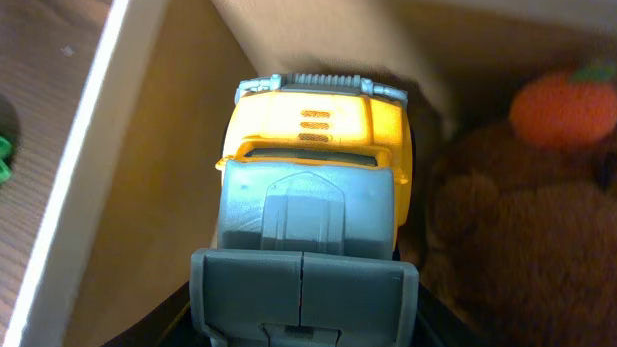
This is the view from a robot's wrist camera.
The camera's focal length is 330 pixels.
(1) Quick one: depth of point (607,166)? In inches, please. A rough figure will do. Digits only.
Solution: 3
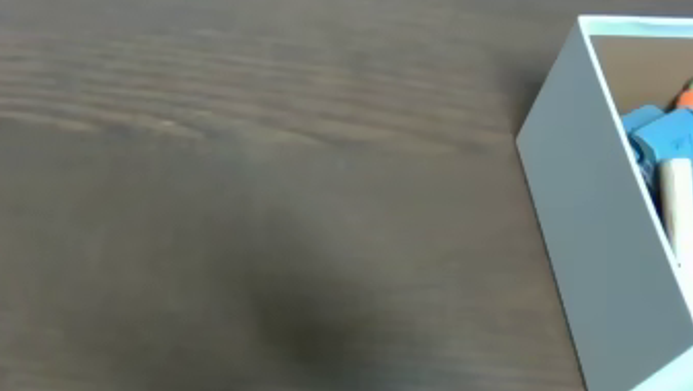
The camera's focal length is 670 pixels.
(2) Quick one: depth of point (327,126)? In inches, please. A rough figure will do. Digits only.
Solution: 17
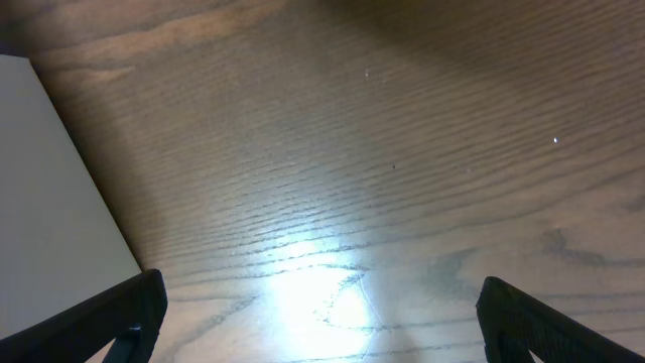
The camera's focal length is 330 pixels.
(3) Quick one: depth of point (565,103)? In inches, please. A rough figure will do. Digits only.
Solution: 8
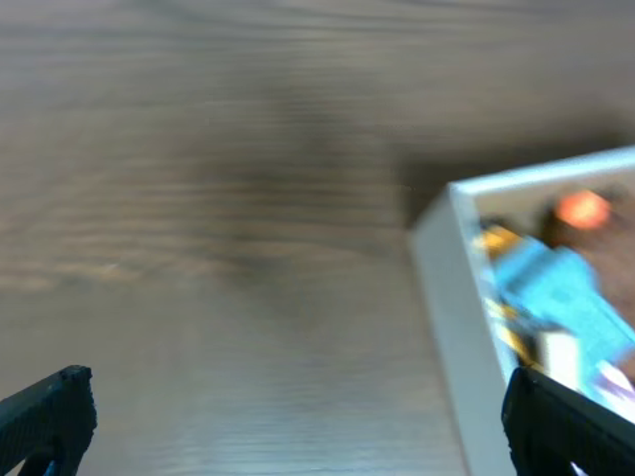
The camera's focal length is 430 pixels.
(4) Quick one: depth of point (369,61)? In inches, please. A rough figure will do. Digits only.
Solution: 14
